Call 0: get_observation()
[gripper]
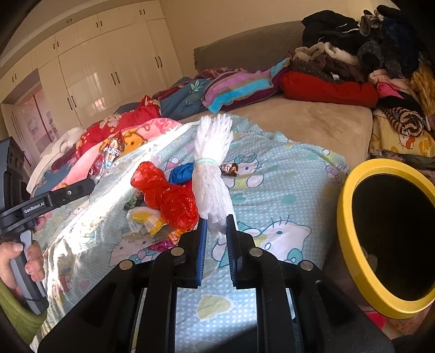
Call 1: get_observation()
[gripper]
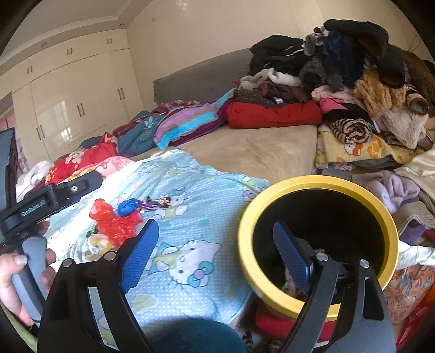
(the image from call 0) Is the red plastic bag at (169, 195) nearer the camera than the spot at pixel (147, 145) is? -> Yes.
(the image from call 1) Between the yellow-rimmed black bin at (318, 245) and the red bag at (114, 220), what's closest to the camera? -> The red bag.
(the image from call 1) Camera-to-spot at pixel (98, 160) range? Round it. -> 74 centimeters.
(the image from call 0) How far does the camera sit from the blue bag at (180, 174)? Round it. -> 28 centimeters.
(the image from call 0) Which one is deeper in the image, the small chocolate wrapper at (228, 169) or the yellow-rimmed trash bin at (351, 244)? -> The small chocolate wrapper.
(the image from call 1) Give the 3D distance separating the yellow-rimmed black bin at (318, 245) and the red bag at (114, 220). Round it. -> 46 centimeters.
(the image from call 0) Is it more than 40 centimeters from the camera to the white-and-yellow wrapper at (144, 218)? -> No.
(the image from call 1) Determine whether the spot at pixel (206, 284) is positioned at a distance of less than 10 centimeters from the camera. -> No.
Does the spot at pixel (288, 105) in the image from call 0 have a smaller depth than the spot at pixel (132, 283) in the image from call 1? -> No.
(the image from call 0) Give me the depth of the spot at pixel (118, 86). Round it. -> 203 centimeters.
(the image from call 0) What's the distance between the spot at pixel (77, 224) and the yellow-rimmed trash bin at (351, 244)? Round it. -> 54 centimeters.
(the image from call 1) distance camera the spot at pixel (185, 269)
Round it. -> 23 centimeters.
